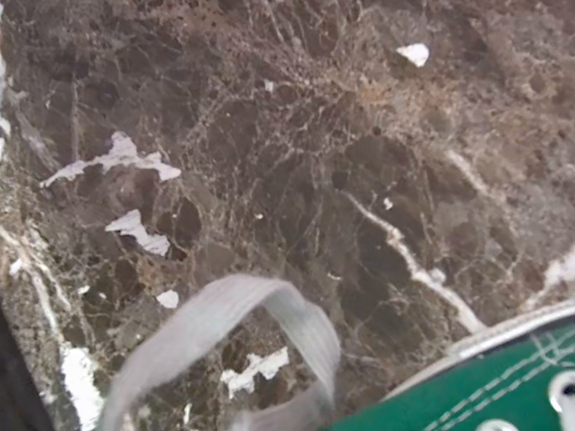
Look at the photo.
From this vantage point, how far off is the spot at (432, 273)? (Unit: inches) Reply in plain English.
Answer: From where the picture was taken, the spot at (432, 273) is about 6.6 inches away.
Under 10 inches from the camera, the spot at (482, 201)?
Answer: yep
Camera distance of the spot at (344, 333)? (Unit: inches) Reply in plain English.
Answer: The spot at (344, 333) lies at roughly 6.3 inches from the camera.
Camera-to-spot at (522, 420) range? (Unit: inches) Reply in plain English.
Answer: Seen from the camera, the spot at (522, 420) lies at a depth of 4.4 inches.
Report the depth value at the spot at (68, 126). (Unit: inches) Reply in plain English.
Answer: Looking through the camera, the spot at (68, 126) is about 7.6 inches away.
